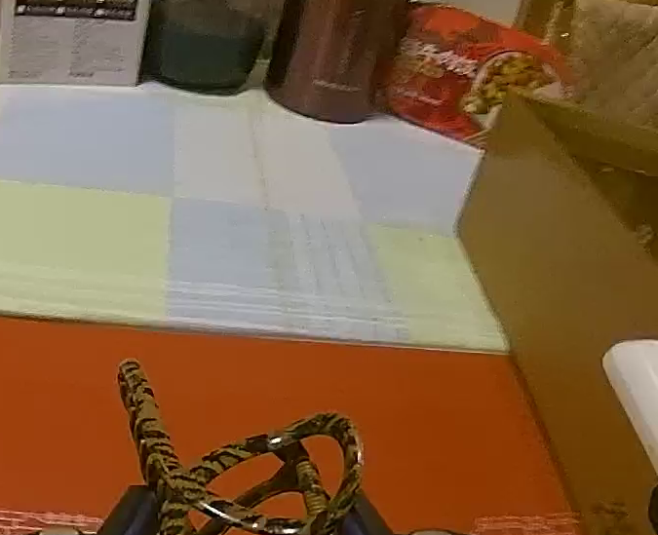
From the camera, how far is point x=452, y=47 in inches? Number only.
28.2
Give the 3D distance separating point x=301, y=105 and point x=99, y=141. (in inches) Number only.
8.4
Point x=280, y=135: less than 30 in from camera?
Yes
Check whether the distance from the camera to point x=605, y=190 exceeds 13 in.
Yes
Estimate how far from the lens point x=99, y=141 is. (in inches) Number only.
21.6
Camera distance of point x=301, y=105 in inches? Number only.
27.1
